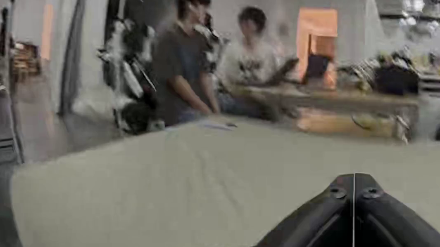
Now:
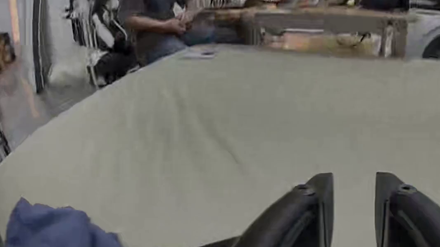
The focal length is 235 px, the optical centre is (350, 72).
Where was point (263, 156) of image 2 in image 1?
[268, 221]
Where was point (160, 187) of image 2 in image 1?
[179, 231]
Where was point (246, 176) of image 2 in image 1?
[251, 235]
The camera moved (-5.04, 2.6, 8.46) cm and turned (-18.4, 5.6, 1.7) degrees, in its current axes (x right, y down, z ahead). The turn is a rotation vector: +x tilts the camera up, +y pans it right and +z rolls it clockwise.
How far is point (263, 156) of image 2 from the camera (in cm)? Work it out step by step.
In image 1: (268, 221)
Lens distortion: too large to triangulate
Depth ≈ 35.1 cm
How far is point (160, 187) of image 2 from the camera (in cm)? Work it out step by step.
In image 1: (179, 231)
Lens distortion: too large to triangulate
Depth ≈ 24.1 cm
